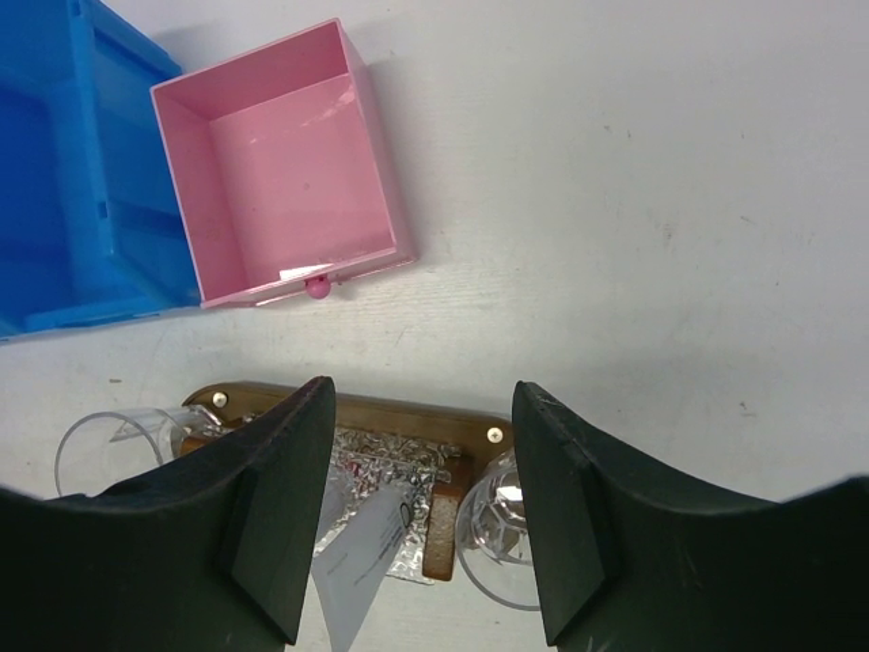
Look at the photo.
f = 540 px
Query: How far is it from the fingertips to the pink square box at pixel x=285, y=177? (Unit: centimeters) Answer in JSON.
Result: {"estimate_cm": 34.3}
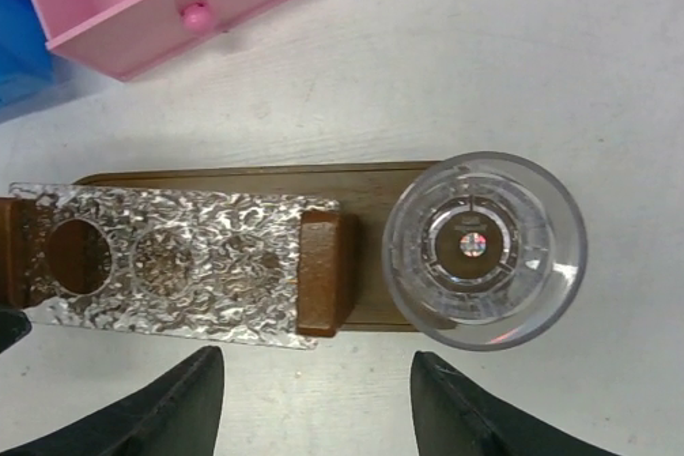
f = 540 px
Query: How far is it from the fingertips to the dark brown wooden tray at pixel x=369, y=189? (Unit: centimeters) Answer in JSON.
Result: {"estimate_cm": 18.6}
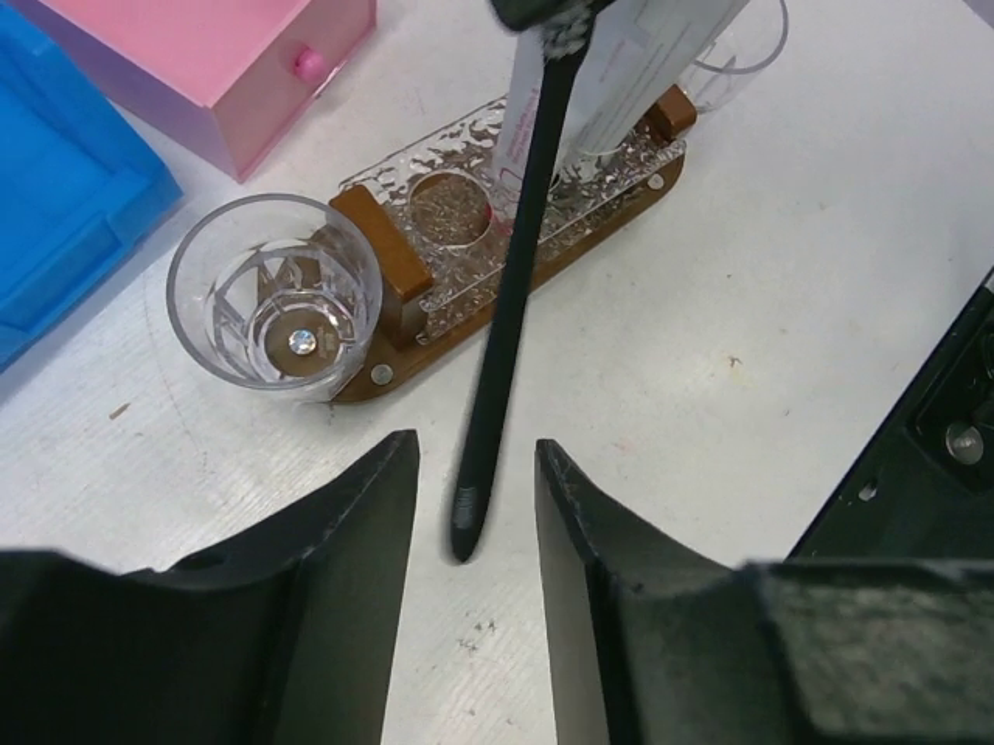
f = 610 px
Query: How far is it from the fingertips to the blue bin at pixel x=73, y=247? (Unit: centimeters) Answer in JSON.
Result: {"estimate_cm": 26.1}
